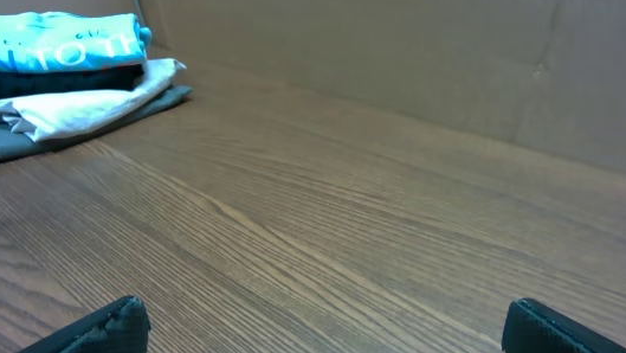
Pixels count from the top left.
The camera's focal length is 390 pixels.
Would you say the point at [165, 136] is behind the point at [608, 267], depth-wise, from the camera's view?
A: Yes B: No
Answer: A: Yes
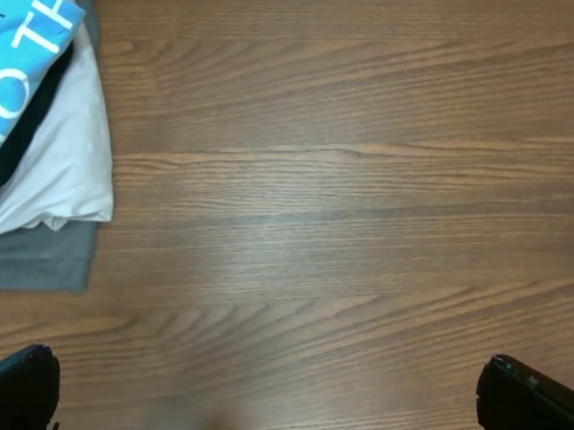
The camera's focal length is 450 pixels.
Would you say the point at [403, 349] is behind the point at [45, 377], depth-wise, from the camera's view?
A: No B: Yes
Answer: B: Yes
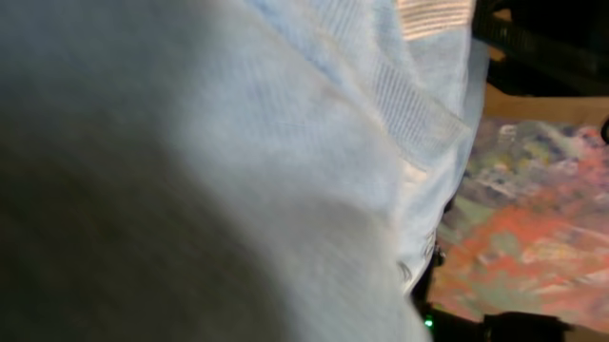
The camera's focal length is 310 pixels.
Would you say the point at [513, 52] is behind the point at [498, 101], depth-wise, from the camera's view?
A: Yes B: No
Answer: B: No
